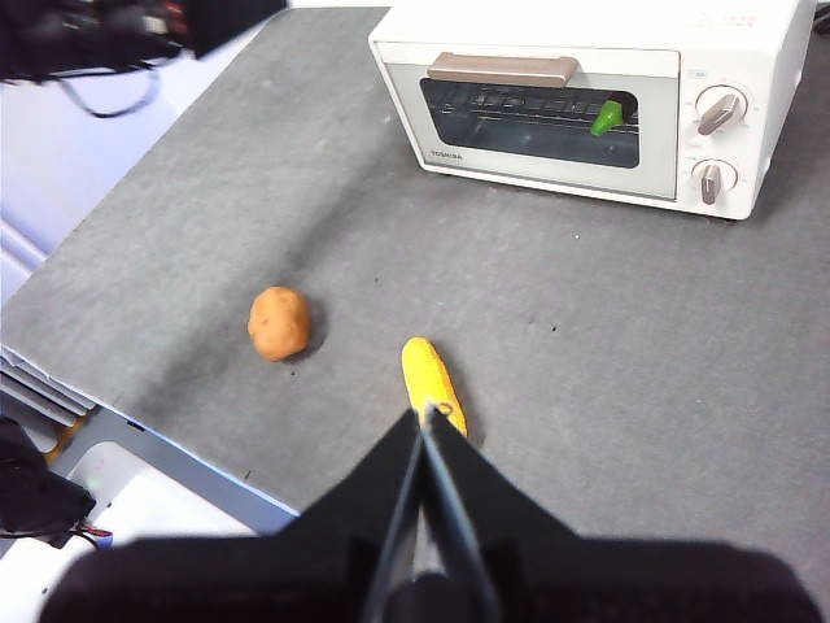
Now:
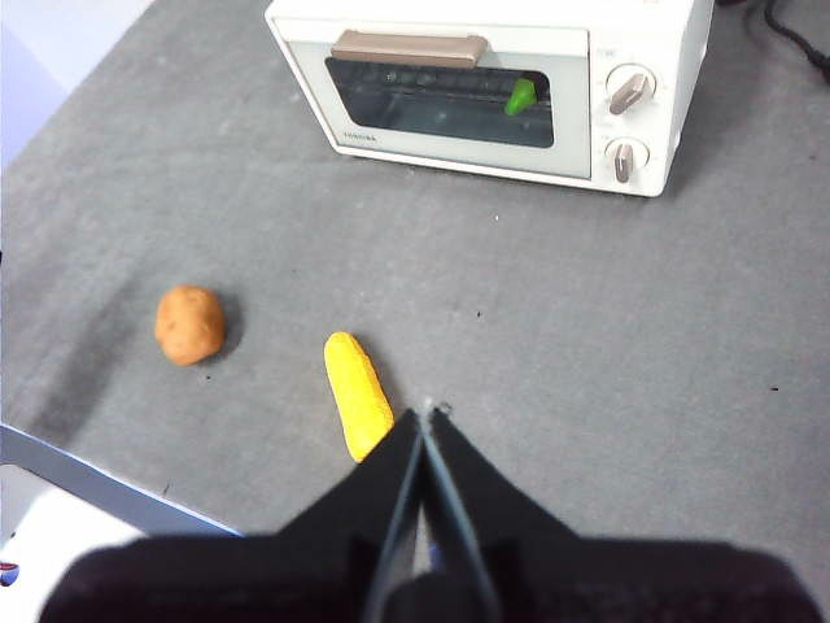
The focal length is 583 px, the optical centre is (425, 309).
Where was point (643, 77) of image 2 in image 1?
[734, 97]
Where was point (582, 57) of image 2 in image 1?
[672, 78]
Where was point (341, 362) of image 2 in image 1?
[417, 366]
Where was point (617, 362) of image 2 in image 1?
[696, 384]
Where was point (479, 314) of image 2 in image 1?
[554, 329]
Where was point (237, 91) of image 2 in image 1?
[333, 112]
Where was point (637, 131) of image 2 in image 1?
[726, 153]
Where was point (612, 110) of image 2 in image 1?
[701, 131]
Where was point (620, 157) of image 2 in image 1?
[707, 178]
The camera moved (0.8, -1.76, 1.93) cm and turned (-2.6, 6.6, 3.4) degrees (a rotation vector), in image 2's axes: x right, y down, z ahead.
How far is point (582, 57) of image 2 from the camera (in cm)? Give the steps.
Match in image 1: (672, 78)
Lens distortion: small
With the camera's turn undone = (672, 78) rotated by (2.6, -6.6, -3.4) degrees = (586, 45)
Disparity in y = 45 − 57 = -12 px
Pixels from centre = 45 − 309 = -264 px
Depth = (focal length × move down − pixels from centre × move ahead) ÷ disparity = (583 × (-1.76) − (-264) × 1.93) ÷ (-12) = (-1026.08 − (-509.52)) ÷ (-12) = -516.56 ÷ (-12) = 43.0 cm
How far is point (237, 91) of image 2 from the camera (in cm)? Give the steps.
Match in image 1: (333, 112)
Lens distortion: small
With the camera's turn undone = (333, 112) rotated by (2.6, -6.6, -3.4) degrees = (247, 84)
Disparity in x = 247 − 237 = 10 px
Pixels from centre = 247 − 425 = -178 px
Depth = (focal length × move right − pixels from centre × move ahead) ÷ disparity = (583 × 0.8 − (-178) × 1.93) ÷ 10 = (466.4 − (-343.54)) ÷ 10 = 809.94 ÷ 10 = 81.0 cm
